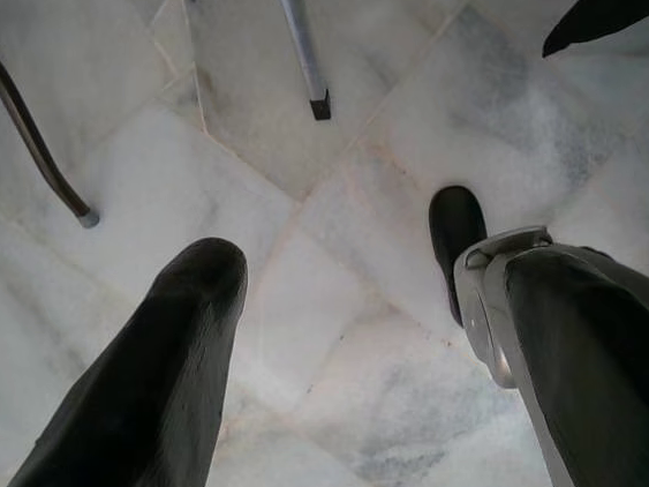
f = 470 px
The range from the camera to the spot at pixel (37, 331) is 0.739 meters.
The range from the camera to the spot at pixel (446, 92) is 0.592 meters.
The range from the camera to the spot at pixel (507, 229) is 0.604 meters.
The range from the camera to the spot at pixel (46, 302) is 0.727 meters.
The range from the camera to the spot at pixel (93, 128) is 0.682 meters.
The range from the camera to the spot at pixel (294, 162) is 0.640 meters.
